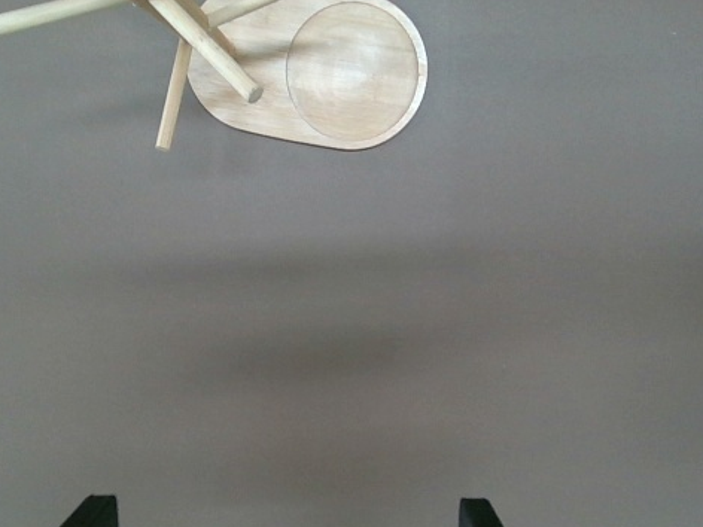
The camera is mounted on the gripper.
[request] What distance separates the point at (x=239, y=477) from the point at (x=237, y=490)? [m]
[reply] About 0.017m apart.
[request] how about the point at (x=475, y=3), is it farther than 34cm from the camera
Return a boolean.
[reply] True
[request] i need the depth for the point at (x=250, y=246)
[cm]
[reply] Maybe 56.1cm.
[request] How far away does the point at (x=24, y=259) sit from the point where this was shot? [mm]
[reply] About 552mm from the camera.
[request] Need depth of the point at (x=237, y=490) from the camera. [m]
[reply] Roughly 0.615m from the viewpoint.
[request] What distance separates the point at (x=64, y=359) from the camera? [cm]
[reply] Depth: 57.5cm.
